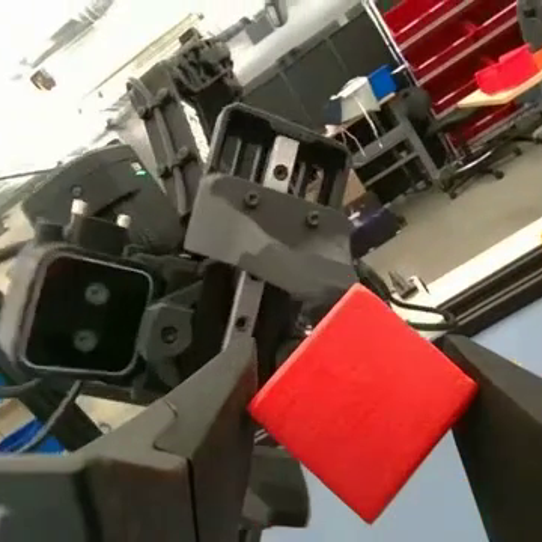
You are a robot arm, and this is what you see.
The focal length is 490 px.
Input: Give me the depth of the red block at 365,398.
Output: 84 mm
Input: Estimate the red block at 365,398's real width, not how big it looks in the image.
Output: 28 mm
